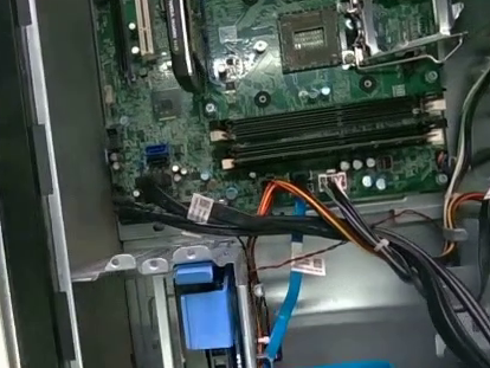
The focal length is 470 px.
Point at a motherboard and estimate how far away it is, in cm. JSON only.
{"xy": [249, 72], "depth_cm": 34.8}
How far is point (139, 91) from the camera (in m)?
0.359
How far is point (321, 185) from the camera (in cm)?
32.2
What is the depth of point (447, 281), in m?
0.267
